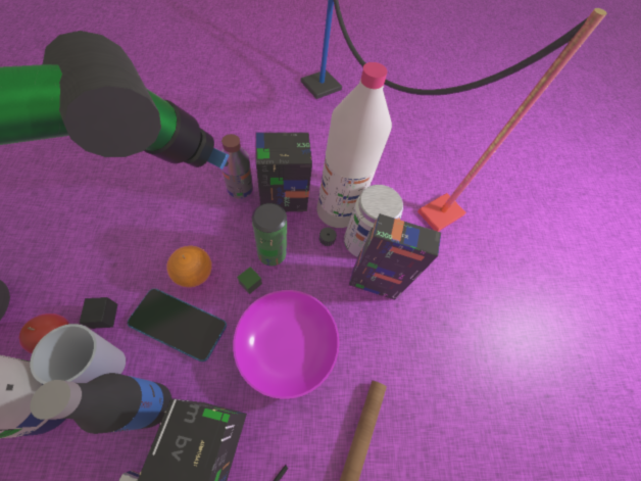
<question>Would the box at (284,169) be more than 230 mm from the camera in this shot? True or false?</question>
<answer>True</answer>
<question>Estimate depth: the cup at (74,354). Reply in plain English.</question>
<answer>The scene depth at the cup at (74,354) is 451 mm.</answer>
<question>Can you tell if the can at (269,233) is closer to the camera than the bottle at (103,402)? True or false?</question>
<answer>False</answer>
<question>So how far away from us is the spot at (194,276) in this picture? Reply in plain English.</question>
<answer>In this image, the depth of the spot at (194,276) is roughly 519 mm.</answer>
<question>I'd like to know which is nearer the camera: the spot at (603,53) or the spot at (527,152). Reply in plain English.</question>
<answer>Measured from the camera, the closer of the spot at (603,53) and the spot at (527,152) is the spot at (527,152).</answer>
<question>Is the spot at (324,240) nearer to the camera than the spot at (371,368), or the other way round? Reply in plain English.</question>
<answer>Of the spot at (371,368) and the spot at (324,240), the lower depth value goes to the spot at (371,368).</answer>
